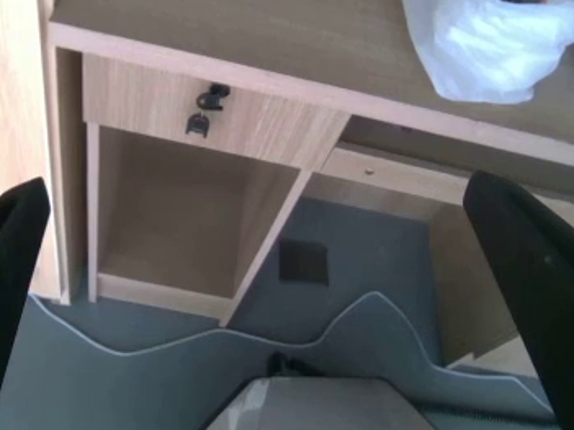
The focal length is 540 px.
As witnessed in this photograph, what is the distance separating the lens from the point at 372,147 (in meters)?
0.63

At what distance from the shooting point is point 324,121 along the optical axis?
58.4 centimetres

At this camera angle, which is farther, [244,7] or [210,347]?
[210,347]

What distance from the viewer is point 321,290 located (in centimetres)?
116.0

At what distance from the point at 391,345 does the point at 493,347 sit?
0.19m

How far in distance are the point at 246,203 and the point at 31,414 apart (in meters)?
0.55

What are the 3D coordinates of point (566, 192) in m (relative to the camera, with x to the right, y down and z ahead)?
(0.330, -0.027, 0.694)

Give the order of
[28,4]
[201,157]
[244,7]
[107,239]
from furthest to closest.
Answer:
1. [201,157]
2. [107,239]
3. [244,7]
4. [28,4]

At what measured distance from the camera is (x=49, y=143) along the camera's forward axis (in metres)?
0.61

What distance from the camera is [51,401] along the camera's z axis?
89.0 centimetres

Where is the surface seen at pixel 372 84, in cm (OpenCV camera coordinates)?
(8.2, -13.0, 54.8)

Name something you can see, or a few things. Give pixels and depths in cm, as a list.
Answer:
- bag (499,26): 49.9 cm
- open cubby (187,223): 102.8 cm

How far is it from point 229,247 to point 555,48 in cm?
65.3

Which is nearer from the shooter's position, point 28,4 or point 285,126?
point 28,4

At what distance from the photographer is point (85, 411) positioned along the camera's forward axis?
0.90m

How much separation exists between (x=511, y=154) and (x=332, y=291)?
55.9 centimetres

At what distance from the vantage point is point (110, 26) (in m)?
0.49

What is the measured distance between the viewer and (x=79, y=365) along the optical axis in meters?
0.94
